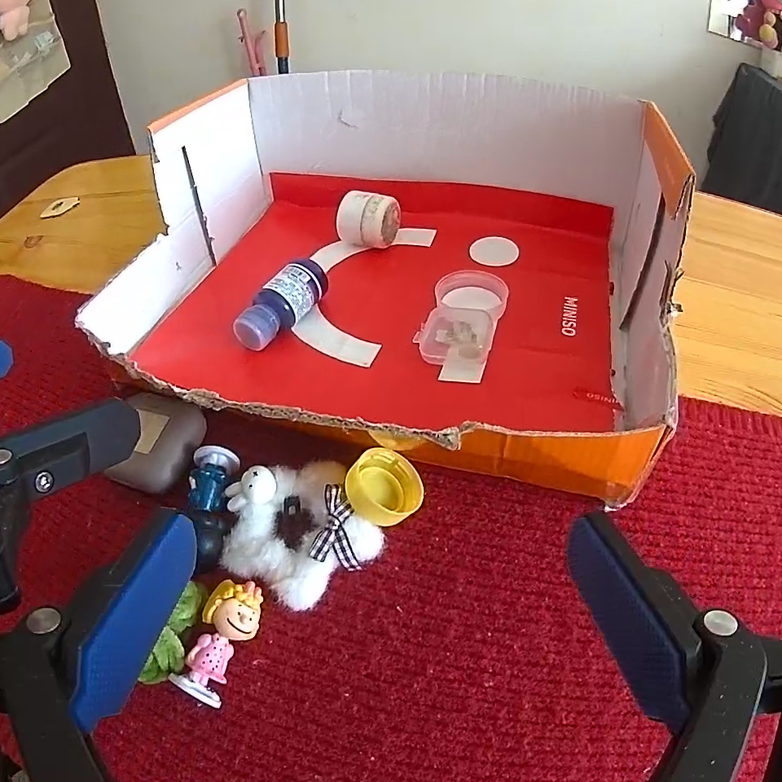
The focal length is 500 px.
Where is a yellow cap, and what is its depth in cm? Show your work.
Pixel: (384, 488)
Endpoints: (355, 462), (411, 513)
Apparent size = sqrt((411 - 355)**2 + (513 - 462)**2) = 76 px
Real size ~ 3.0 cm
Distance = focal length * real size / apparent size = 500 * 3.0 / 76 = 19.7 cm
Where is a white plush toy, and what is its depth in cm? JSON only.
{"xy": [339, 539], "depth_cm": 18.1}
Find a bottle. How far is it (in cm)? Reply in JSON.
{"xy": [298, 285], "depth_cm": 26.5}
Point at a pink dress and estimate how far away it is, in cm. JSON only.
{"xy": [208, 661], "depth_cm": 15.1}
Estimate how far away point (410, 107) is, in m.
0.30
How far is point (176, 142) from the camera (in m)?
0.26
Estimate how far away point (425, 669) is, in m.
0.16
